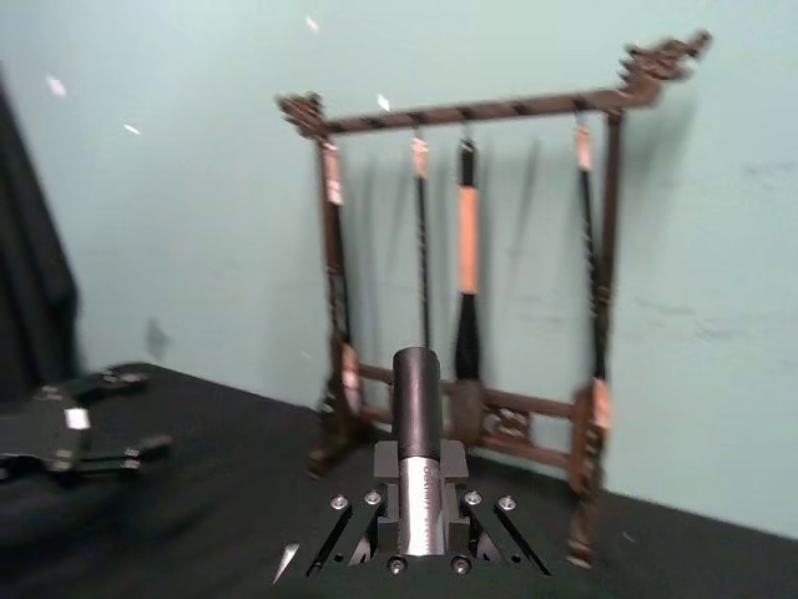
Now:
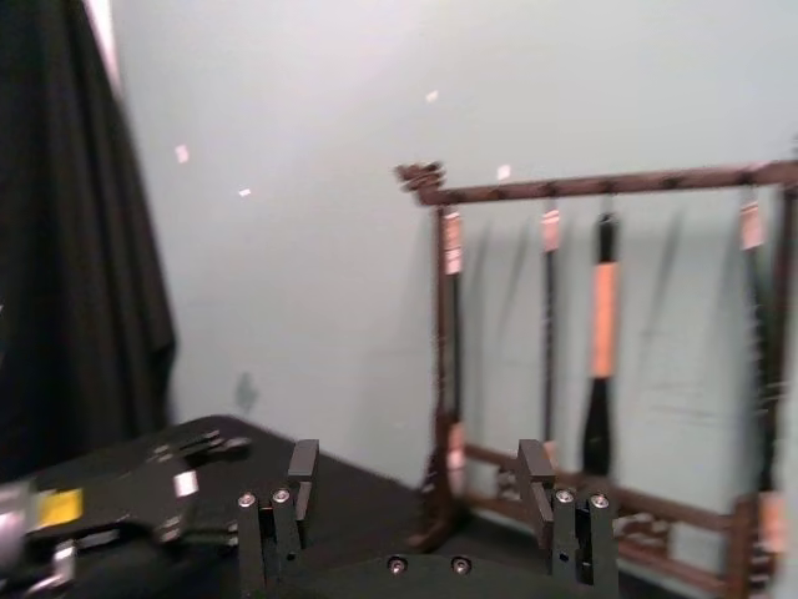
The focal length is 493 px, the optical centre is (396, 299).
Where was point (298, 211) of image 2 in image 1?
[188, 148]
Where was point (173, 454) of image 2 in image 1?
[65, 392]
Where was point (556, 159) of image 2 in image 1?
[430, 89]
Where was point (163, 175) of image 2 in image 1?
[37, 111]
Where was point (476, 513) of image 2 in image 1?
[373, 427]
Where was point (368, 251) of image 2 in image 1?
[261, 187]
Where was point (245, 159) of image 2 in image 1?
[126, 93]
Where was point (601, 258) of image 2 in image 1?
[463, 183]
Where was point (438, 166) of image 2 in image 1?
[316, 97]
